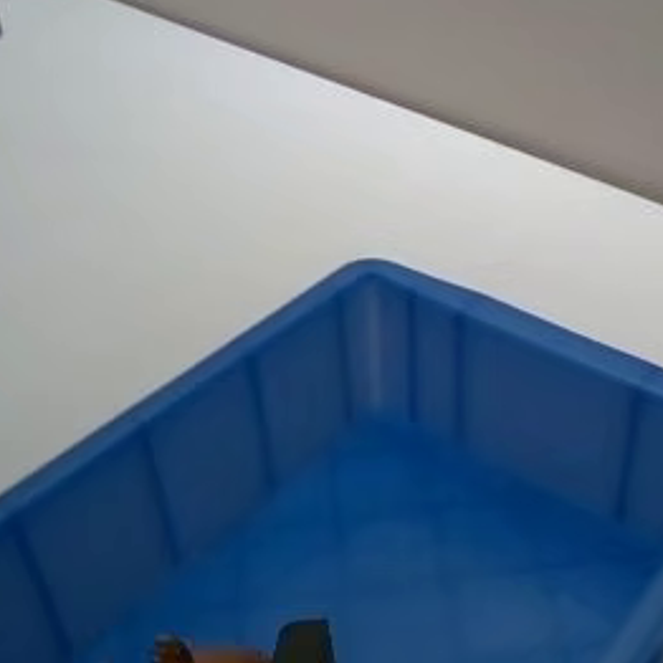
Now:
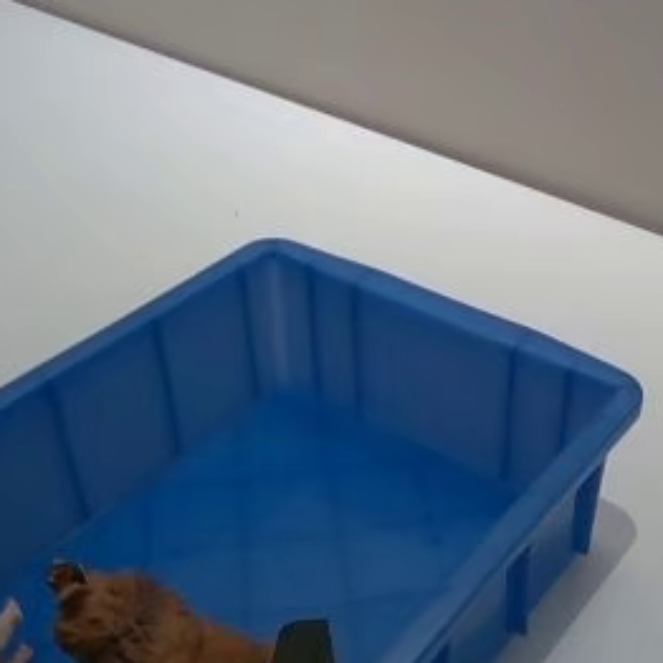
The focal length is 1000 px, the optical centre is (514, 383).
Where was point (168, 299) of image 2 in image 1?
[264, 330]
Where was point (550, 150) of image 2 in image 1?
[647, 150]
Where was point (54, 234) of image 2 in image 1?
[131, 242]
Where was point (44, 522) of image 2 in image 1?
[136, 571]
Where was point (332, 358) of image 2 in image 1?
[433, 387]
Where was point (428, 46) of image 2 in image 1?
[517, 39]
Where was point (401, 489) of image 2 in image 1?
[509, 532]
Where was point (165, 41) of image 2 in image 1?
[237, 32]
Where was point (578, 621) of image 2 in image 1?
out of view
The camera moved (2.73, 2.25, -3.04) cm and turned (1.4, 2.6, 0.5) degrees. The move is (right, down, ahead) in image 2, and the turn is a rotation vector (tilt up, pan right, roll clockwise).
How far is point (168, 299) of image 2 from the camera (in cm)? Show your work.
Same point in image 1: (264, 330)
Lens distortion: small
Without the rotation = (264, 330) rotated by (-1.4, -2.6, -0.5) degrees = (215, 356)
Parallax in y = 356 - 299 = 57 px
Pixels from centre = 356 - 383 = -27 px
Depth = (focal length * move down - pixels from centre * move ahead) / parallax = (1000 * 2.25 - (-27) * (-3.04)) / 57 = (2250 - 82.08) / 57 = 2167.92 / 57 = 38.0 cm
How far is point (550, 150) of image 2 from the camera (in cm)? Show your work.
Same point in image 1: (647, 150)
Lens distortion: small
Without the rotation = (647, 150) rotated by (-1.4, -2.6, -0.5) degrees = (599, 176)
Parallax in x = 599 - 550 = 49 px
Pixels from centre = 599 - 514 = 85 px
Depth = (focal length * move right - pixels from centre * move ahead) / parallax = (1000 * 2.73 - 85 * (-3.04)) / 49 = (2730 - (-258.4)) / 49 = 2988.4 / 49 = 61.0 cm
